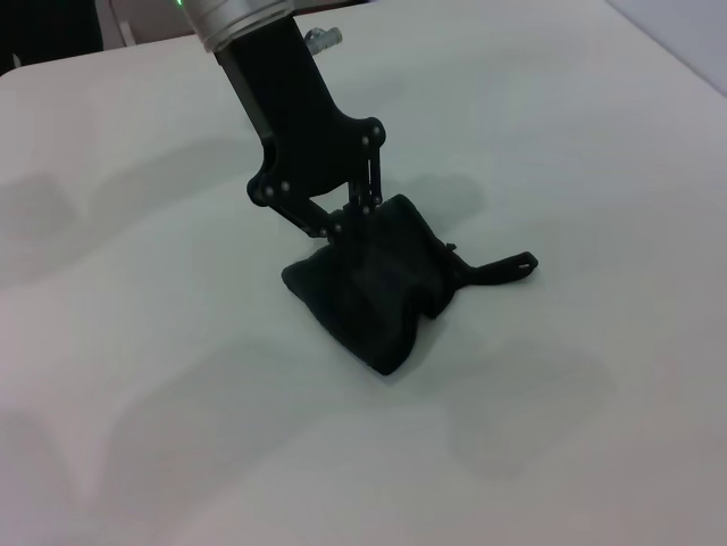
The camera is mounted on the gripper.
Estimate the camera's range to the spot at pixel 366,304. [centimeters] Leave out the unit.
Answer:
40.1
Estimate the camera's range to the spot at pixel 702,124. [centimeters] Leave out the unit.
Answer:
53.7
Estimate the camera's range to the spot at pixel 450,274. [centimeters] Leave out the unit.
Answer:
42.5
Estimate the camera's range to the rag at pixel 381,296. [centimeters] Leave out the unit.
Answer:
40.1
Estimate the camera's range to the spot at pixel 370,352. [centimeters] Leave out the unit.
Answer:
38.5
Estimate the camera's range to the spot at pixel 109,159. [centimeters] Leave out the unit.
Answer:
54.2
